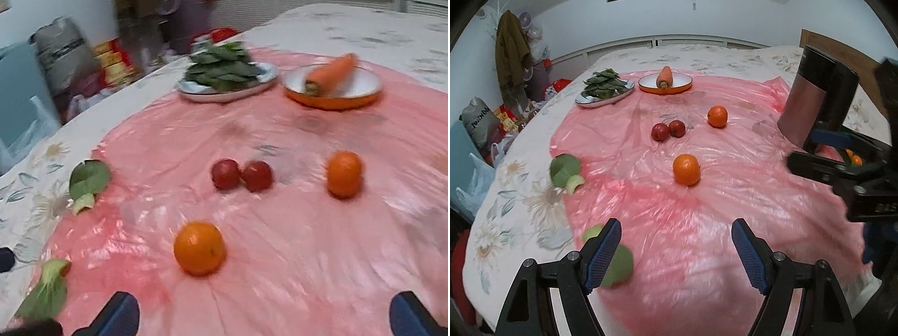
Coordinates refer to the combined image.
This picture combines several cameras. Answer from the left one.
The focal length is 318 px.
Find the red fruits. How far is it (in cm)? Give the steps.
Location: (259, 177)
Opposite edges: (241, 176), (273, 176)
Apparent size = 273 − 241 = 32 px
Real size ≈ 3.3 cm
Distance from the camera = focal length × real size / apparent size = 318 × 3.3 / 32 = 32.8 cm
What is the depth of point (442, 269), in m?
0.232
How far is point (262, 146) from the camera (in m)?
0.390
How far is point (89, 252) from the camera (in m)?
0.279
